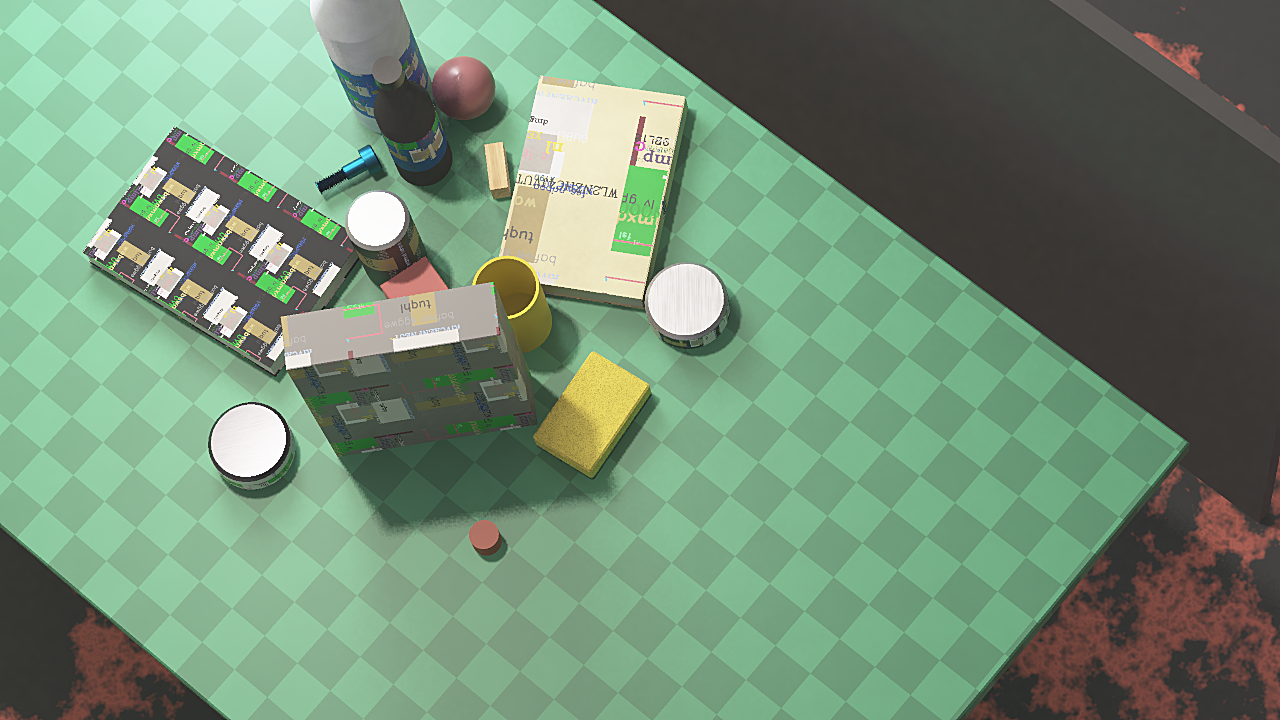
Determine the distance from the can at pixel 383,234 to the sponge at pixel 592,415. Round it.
1 ft
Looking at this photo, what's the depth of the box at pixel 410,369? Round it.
12 ft
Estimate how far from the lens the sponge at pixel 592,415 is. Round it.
12 ft
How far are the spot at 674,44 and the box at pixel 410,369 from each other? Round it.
3 ft
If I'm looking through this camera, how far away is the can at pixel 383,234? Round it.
12 ft
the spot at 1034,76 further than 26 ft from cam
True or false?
false
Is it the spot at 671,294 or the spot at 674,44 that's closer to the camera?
the spot at 671,294
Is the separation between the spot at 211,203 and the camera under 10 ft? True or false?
false
